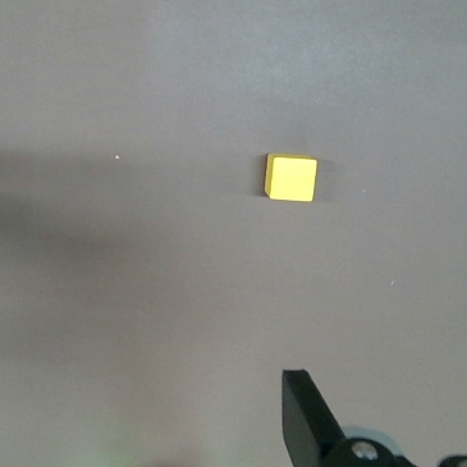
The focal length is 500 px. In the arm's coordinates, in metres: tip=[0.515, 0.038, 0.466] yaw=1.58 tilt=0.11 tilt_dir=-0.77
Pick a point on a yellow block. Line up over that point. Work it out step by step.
Yellow block: at (289, 173)
Spot straight below the gripper: (186, 174)
Offset right in the picture ≈ 0.121 m
Offset up in the picture ≈ 0.008 m
Picture right, in the arm's axes = (cos(yaw), sin(yaw)) = (cos(1.58), sin(1.58)) = (-0.009, 1.000)
Picture up, in the arm's axes = (-sin(yaw), cos(yaw)) = (-1.000, -0.009)
Move = offset right × picture right + offset up × picture up = 0.121 × (-0.009, 1.000) + 0.008 × (-1.000, -0.009) = (-0.009, 0.121) m
New position = tip + move = (0.515, 0.038) + (-0.009, 0.121) = (0.506, 0.159) m
Distance to move = √((-0.009)² + 0.121²) = 0.121 m
Lined up before the move (within 0.02 m)? 0.121 ≥ 0.02, so no
